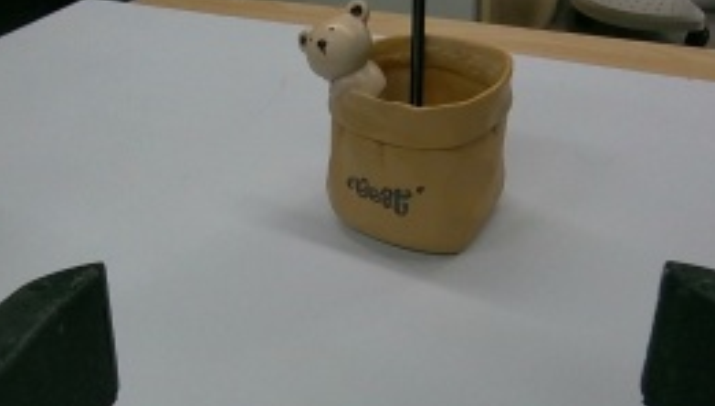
The point at (302,218) appears at a camera distance of twelve inches.
The distance separating the point at (502,1) and the point at (47,69) is roughly fifty-two inches.
Going straight from the point at (382,281) to the point at (127,160) covers eight inches.
Measured in 3D, the distance from the point at (595,182) to the point at (390,226) is five inches.
The point at (47,69) is at a depth of twenty inches.
Of the point at (595,182) and the point at (502,1), the one in front from the camera's view is the point at (595,182).
From where the picture was taken, the point at (382,281) is about ten inches away.
Checking the point at (390,226) against the point at (127,160), the one with less depth is the point at (390,226).
